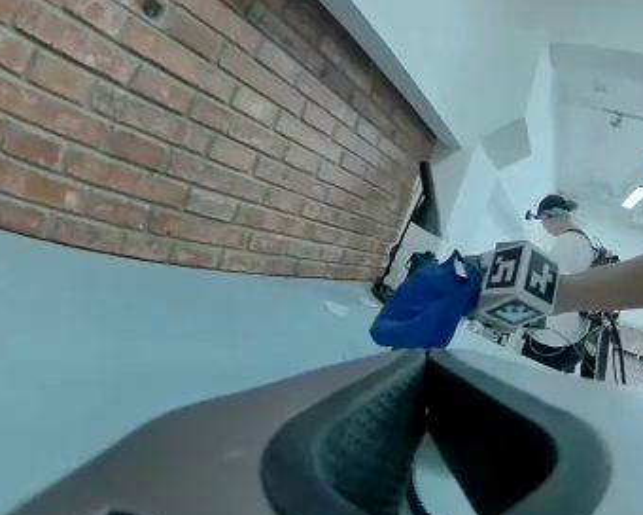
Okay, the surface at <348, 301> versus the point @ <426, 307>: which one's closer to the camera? The point @ <426, 307>.
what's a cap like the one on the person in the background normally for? It's worn on the head, usually to shade the eyes or keep hair covered.
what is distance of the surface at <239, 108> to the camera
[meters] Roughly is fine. 0.59 metres.
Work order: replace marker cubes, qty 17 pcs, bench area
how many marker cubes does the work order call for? 17 pcs
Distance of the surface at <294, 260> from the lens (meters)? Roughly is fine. 0.87 metres.
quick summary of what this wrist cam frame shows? A tilted view over a pale surface beside a brick wall, with dark gripper fingers in front, a blue item next to a cube with black and white markers on someone's arm, and a person in a dark cap in the background.
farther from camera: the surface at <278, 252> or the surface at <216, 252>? The surface at <278, 252>.
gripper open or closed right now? Closed or nearly closed, tips together.
